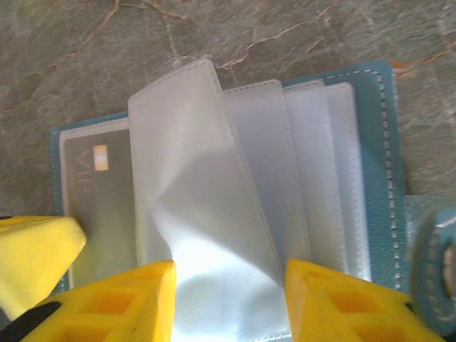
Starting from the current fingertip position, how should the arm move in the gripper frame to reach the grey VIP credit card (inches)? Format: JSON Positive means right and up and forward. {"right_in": -2.4, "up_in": 0.5, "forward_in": 1.7}
